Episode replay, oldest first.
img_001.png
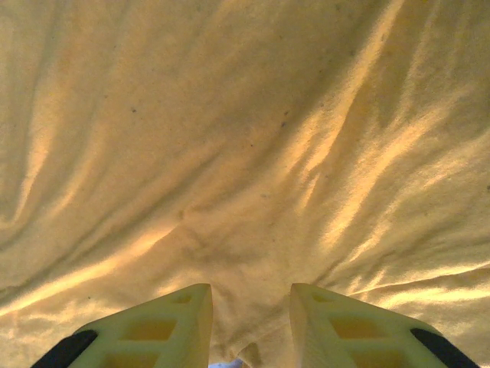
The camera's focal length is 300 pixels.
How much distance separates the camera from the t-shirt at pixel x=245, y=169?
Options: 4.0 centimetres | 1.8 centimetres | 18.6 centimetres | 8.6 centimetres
18.6 centimetres
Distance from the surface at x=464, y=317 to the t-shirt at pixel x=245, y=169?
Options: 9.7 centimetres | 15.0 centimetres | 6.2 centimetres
15.0 centimetres
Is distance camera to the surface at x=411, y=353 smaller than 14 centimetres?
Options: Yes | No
Yes
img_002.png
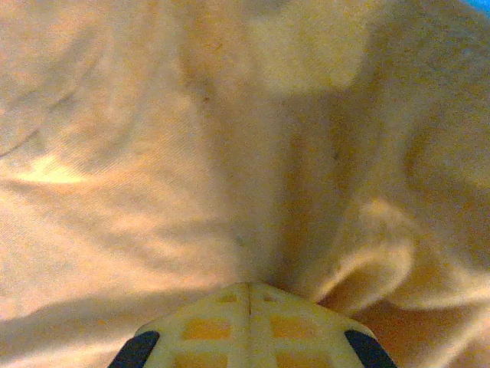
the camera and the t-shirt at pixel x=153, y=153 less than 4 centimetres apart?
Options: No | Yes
No
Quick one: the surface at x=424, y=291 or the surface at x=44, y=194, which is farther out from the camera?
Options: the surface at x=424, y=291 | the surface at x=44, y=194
the surface at x=44, y=194
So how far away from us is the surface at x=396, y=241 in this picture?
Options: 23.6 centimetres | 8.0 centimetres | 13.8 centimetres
8.0 centimetres
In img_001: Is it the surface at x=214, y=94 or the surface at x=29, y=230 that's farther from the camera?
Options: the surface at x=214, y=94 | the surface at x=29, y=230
the surface at x=29, y=230
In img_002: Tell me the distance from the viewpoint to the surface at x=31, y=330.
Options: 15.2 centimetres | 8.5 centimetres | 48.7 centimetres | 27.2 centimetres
15.2 centimetres
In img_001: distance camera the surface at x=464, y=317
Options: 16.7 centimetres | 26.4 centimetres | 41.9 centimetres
16.7 centimetres
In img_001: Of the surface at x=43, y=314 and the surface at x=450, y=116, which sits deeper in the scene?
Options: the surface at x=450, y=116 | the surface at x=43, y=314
the surface at x=43, y=314
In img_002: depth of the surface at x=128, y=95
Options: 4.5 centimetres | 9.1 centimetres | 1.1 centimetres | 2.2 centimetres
9.1 centimetres
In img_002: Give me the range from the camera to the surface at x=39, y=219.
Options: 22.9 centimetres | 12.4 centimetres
12.4 centimetres
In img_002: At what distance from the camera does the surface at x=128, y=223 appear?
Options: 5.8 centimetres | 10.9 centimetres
10.9 centimetres
